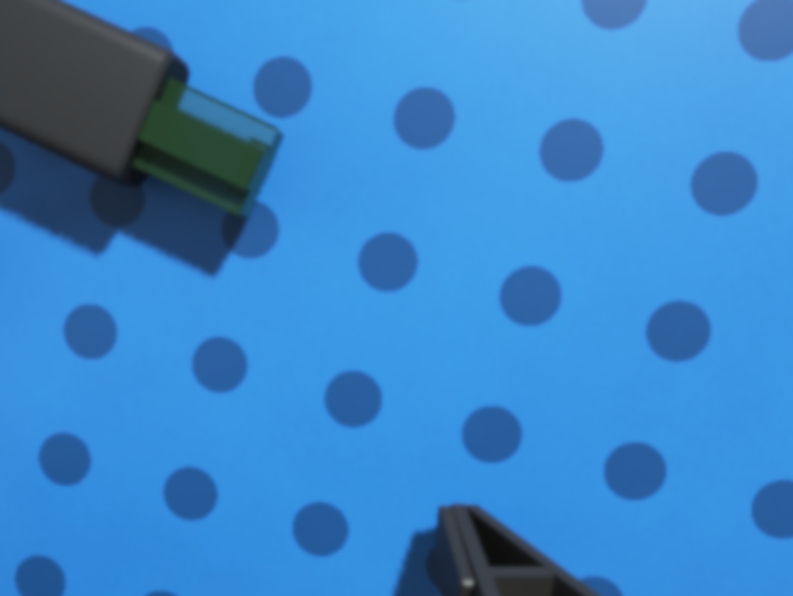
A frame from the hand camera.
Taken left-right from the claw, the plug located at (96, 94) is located 1.1 cm to the left.
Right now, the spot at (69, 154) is 5.1 cm from the gripper tips.
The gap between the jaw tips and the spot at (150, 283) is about 3.4 cm.
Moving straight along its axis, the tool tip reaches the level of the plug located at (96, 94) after 1.6 cm.
